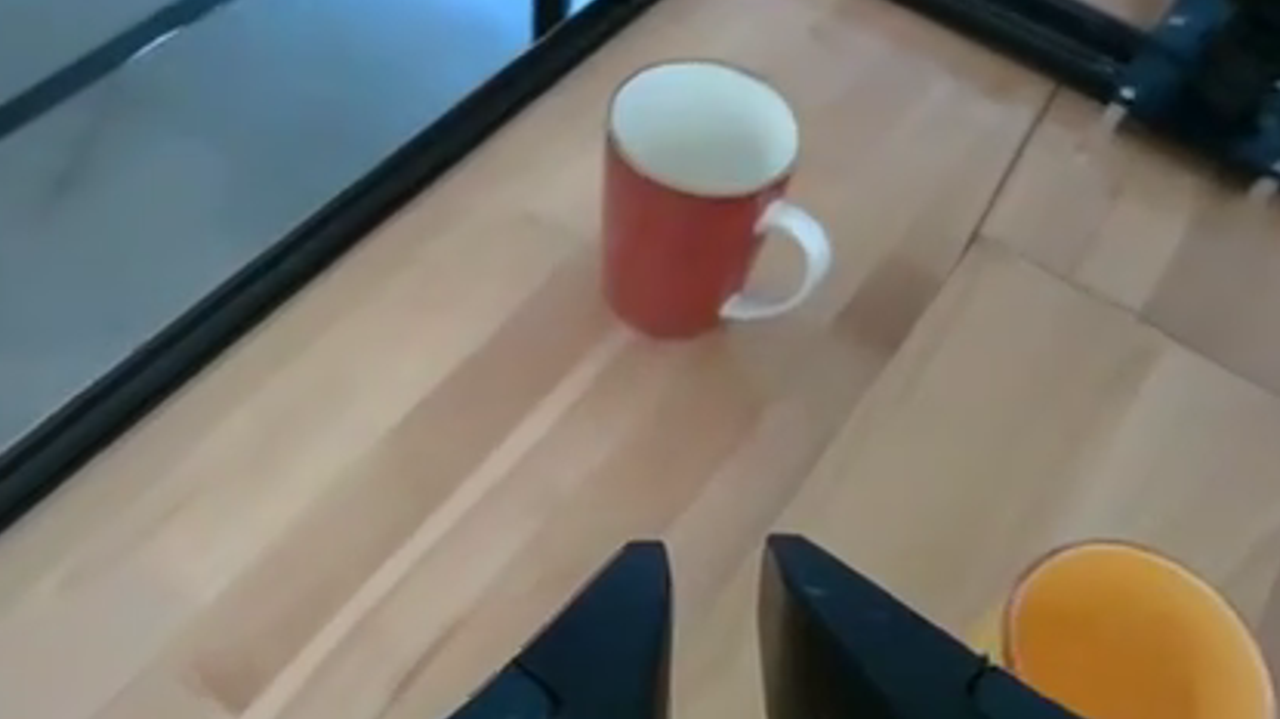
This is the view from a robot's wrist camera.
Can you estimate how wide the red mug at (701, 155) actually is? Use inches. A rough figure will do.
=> Roughly 4 in.
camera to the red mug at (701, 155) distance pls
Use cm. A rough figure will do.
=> It's about 46 cm away.
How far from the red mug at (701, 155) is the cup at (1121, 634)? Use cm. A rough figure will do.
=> I get 26 cm.
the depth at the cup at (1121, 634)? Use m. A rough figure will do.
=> The depth is 0.33 m.
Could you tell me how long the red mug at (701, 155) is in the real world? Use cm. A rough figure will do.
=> Maybe 14 cm.
